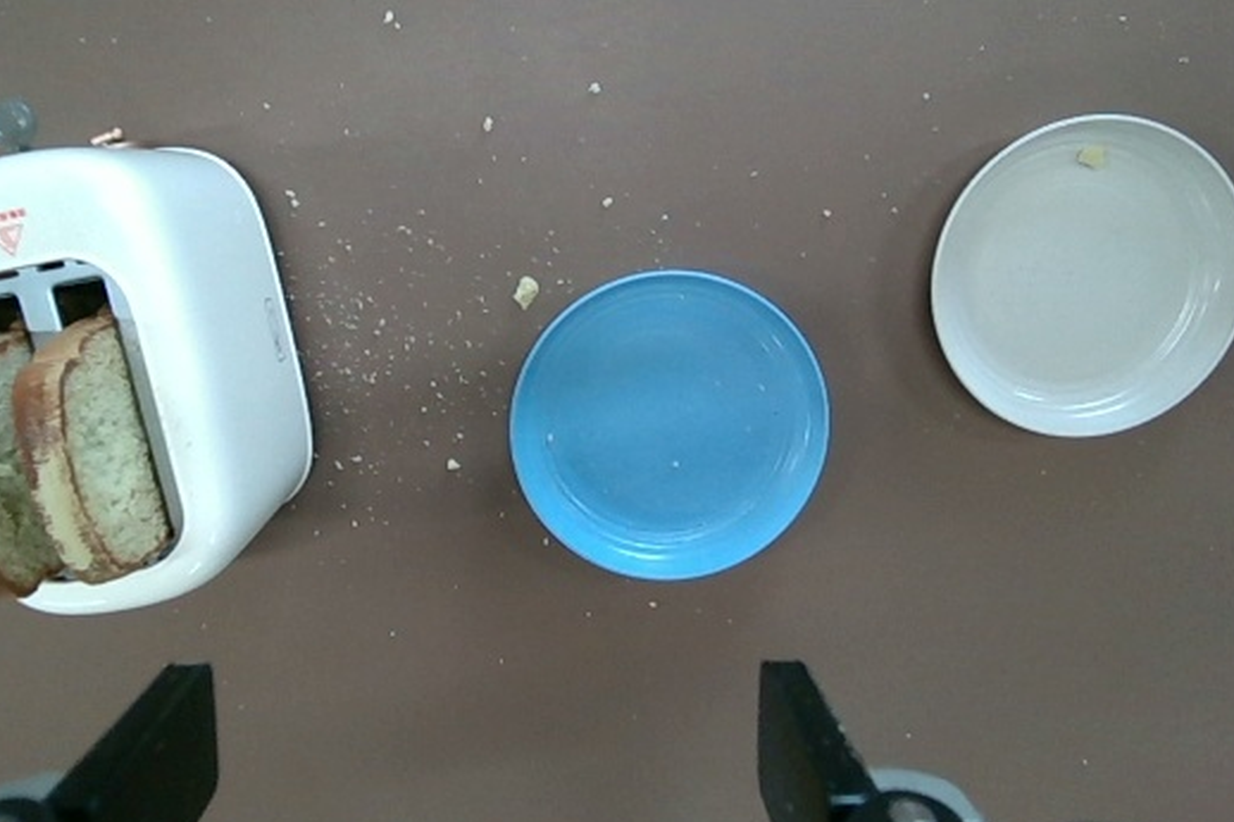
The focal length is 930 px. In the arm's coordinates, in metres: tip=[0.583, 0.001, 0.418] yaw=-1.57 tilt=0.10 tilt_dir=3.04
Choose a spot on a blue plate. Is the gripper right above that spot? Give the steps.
Blue plate: pixel (670, 422)
Spot straight below the gripper: (538, 304)
Error right in the picture ≈ 0.083 m
Error up in the picture ≈ -0.077 m
Picture right, in the arm's axes = (cos(yaw), sin(yaw)) = (cos(-1.57), sin(-1.57)) = (0.001, -1.000)
Picture up, in the arm's axes = (-sin(yaw), cos(yaw)) = (1.000, 0.001)
Move = error right × picture right + error up × picture up = 0.083 × (0.001, -1.000) + (-0.077) × (1.000, 0.001) = (-0.077, -0.083) m
New position = tip + move = (0.583, 0.001) + (-0.077, -0.083) = (0.506, -0.082) m
Distance to move = √((-0.077)² + (-0.083)²) = 0.113 m
Lined up (within 0.02 m)? 0.113 ≥ 0.02, so no
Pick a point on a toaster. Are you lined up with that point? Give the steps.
Toaster: pixel (46, 237)
Spot straight below the gripper: (538, 304)
Error right in the picture ≈ -0.218 m
Error up in the picture ≈ 0.061 m
Picture right, in the arm's axes = (cos(yaw), sin(yaw)) = (cos(-1.57), sin(-1.57)) = (0.001, -1.000)
Picture up, in the arm's axes = (-sin(yaw), cos(yaw)) = (1.000, 0.001)
Move = error right × picture right + error up × picture up = -0.218 × (0.001, -1.000) + 0.061 × (1.000, 0.001) = (0.061, 0.218) m
New position = tip + move = (0.583, 0.001) + (0.061, 0.218) = (0.644, 0.219) m
Distance to move = √(0.061² + 0.218²) = 0.226 m
Lined up (within 0.02 m)? 0.226 ≥ 0.02, so no
